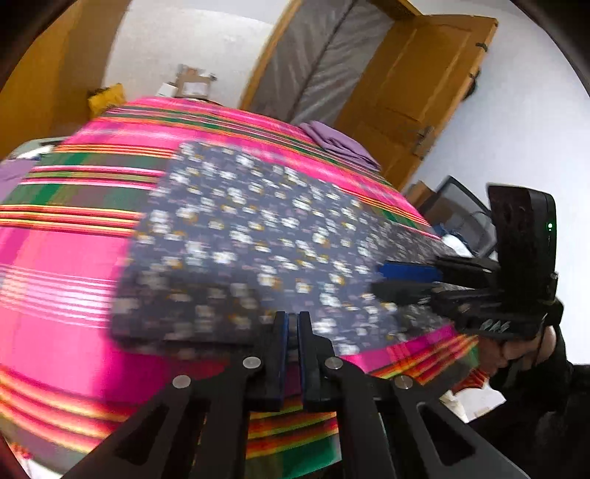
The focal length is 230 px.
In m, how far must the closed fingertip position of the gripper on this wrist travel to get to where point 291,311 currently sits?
0.009

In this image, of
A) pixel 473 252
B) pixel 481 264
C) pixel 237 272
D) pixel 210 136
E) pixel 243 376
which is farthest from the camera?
pixel 473 252

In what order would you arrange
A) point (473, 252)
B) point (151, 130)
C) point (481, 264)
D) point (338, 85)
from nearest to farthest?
point (481, 264) → point (151, 130) → point (473, 252) → point (338, 85)

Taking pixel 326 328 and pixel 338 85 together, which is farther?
pixel 338 85

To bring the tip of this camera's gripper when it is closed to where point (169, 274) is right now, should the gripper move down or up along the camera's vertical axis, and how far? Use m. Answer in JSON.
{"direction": "up", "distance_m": 0.025}

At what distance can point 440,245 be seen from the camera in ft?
1.278

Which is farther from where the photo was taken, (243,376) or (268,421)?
(268,421)

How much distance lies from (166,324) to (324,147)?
579 mm

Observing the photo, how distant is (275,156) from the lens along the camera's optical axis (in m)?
0.356

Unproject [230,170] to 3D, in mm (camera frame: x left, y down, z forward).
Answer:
(61, -86, 204)

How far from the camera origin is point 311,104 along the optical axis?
151.6cm

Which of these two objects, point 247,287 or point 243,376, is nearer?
point 243,376

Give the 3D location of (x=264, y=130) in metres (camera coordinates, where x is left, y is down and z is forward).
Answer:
(0.068, -0.307, 0.476)

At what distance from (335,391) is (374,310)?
4.41 inches

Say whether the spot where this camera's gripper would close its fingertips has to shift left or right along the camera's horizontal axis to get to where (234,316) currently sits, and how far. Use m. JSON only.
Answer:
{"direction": "left", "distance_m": 0.032}

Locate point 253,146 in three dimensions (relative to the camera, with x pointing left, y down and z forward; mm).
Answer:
(67, -193, 354)

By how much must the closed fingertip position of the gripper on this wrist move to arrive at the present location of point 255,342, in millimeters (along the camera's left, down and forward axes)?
(20, 11, -15)

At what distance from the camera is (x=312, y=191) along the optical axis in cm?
23.7

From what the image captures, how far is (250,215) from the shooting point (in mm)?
183

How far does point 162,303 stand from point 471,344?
0.344 metres

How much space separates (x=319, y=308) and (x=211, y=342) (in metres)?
0.075

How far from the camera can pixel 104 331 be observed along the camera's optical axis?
0.286ft

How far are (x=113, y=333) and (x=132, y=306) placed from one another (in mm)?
21

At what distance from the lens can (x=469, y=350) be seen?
0.683ft

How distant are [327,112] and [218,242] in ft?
6.313

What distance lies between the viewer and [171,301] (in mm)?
108

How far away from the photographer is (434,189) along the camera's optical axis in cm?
108.5
